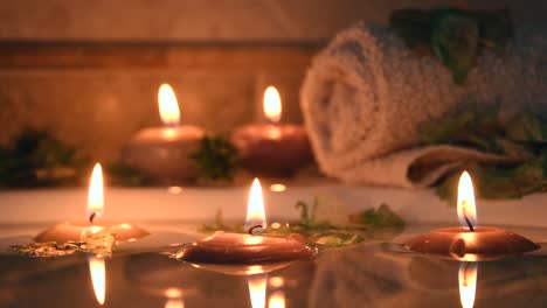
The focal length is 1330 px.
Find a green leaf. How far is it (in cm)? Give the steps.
Position in the image: (378, 217)
Edges: (350, 217), (403, 221)
Span in pixels = √((403 - 350)² + (221 - 217)²) = 53 px
True span ≈ 2.2 cm
Distance from the camera = focal length · true span / span in pixels = 1330 · 2.2 / 53 = 55.2 cm
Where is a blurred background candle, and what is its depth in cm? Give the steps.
Position in the image: (165, 144)
Edges: (159, 181), (172, 89)
Span in pixels = √((172 - 159)² + (181 - 89)²) = 93 px
True span ≈ 4.4 cm
Distance from the camera = focal length · true span / span in pixels = 1330 · 4.4 / 93 = 62.9 cm
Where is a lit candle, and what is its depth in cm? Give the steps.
Position in the image: (246, 245)
Edges: (174, 256), (316, 250)
Span in pixels = √((316 - 174)² + (256 - 250)²) = 142 px
True span ≈ 4.9 cm
Distance from the camera = focal length · true span / span in pixels = 1330 · 4.9 / 142 = 45.9 cm
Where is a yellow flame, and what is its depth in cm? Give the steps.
Position in the image: (466, 201)
Edges: (464, 172), (468, 228)
Span in pixels = √((468 - 464)² + (228 - 172)²) = 56 px
True span ≈ 2.0 cm
Distance from the camera = focal length · true span / span in pixels = 1330 · 2.0 / 56 = 47.5 cm
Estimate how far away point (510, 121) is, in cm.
57.0
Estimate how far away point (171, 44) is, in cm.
69.4
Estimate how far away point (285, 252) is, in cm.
45.9
